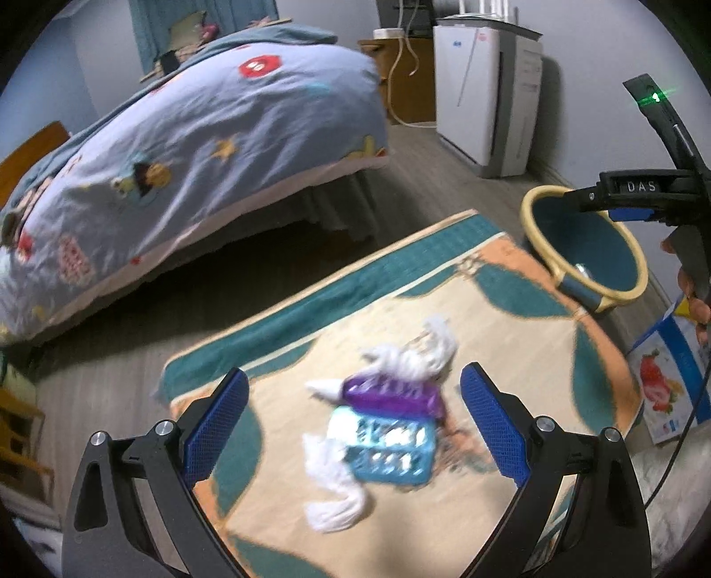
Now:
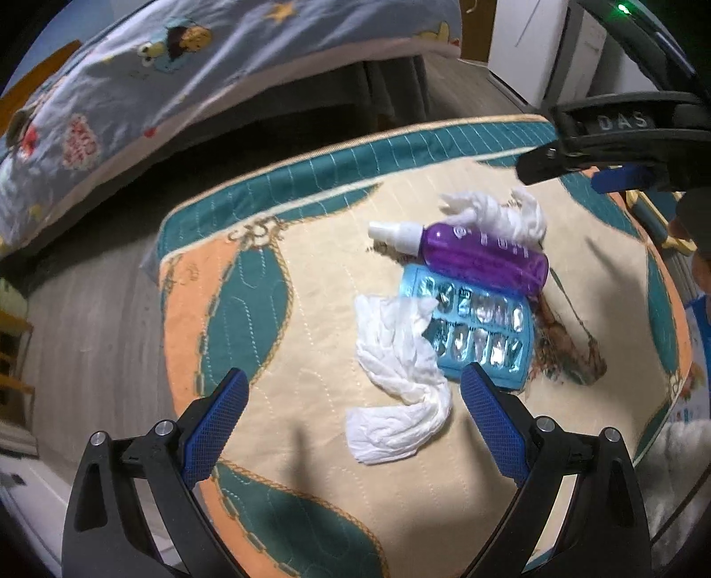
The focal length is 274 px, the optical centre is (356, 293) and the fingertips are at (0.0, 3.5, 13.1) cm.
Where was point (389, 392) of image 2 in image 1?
[329, 492]
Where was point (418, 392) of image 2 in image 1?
[344, 493]
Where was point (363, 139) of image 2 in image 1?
[302, 295]
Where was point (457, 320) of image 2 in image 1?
[370, 445]
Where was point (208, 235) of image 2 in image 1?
[201, 385]
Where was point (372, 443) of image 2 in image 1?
[321, 521]
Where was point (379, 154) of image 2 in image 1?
[313, 310]
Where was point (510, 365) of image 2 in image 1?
[414, 469]
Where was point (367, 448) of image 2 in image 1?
[319, 524]
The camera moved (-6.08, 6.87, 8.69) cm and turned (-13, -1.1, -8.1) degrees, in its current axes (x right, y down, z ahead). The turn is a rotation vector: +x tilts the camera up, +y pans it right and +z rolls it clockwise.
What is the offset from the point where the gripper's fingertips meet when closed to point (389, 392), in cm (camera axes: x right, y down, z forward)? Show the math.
In image 1: (329, 492)
Lens distortion: too large to triangulate
Depth ≈ 14.9 cm
Right of the camera ≈ 1.9 cm
Down from the camera ≈ 5.6 cm
From the fingertips = (right, down, depth) - fingertips = (1.9, 5.6, 14.9) - (0.0, 3.5, 13.1) = (1.9, 2.1, 1.8) cm
Is that point where the fingertips would close? no
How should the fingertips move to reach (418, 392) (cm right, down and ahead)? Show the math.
In image 1: (344, 493)
Lens distortion: too large to triangulate
Depth ≈ 13.7 cm
Right of the camera ≈ 3.3 cm
Down from the camera ≈ 5.3 cm
From the fingertips = (right, down, depth) - fingertips = (3.3, 5.3, 13.7) - (0.0, 3.5, 13.1) = (3.3, 1.8, 0.6) cm
Is that point where the fingertips would close? no
